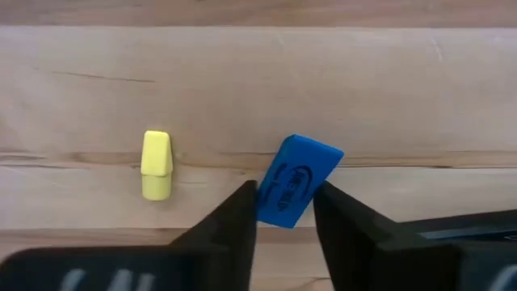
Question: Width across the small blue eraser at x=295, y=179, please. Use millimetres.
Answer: 20 mm

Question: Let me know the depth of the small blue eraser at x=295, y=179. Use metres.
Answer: 0.095 m

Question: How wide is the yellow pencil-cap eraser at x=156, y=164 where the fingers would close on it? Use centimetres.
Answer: 1.2 cm

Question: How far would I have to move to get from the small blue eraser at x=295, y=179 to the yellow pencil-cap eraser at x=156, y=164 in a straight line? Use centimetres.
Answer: 5.2 cm

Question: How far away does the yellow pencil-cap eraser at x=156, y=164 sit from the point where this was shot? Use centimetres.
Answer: 9.7 cm

